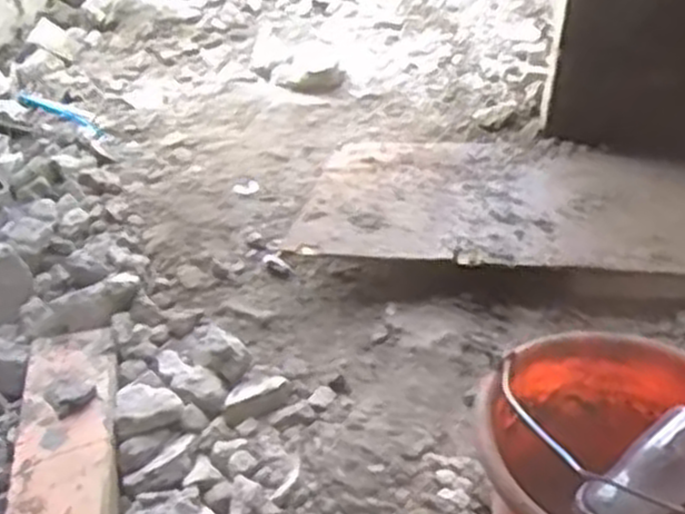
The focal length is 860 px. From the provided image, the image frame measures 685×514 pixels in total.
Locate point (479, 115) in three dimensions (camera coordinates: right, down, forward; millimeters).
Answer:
(194, -205, 1312)

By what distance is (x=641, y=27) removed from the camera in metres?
1.199

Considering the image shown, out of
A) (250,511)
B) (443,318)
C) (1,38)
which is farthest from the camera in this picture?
(1,38)

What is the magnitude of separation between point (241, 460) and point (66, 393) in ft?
0.775

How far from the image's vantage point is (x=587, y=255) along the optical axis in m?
1.078

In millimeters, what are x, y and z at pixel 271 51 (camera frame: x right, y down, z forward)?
(-133, -375, 1596)

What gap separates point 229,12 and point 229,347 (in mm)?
912

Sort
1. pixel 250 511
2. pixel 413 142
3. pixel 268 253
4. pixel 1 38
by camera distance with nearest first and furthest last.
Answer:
pixel 250 511
pixel 268 253
pixel 413 142
pixel 1 38

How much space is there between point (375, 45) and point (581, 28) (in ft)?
1.605

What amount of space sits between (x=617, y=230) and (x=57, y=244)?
0.729 meters

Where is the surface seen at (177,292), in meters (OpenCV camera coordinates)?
(-0.218, 0.046, 1.116)

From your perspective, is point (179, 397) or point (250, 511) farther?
point (179, 397)

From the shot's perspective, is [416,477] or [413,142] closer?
[416,477]

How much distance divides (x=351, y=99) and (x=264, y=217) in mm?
331

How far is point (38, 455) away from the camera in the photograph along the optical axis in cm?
90.8

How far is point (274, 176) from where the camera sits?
1307mm

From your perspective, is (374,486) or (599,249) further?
(599,249)

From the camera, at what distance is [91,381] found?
3.306 ft

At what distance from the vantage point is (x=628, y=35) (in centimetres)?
120.4

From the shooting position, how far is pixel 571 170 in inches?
48.34

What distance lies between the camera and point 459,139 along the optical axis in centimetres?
131.1

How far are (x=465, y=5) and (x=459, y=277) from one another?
72.6cm

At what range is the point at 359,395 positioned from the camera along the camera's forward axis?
0.972 m
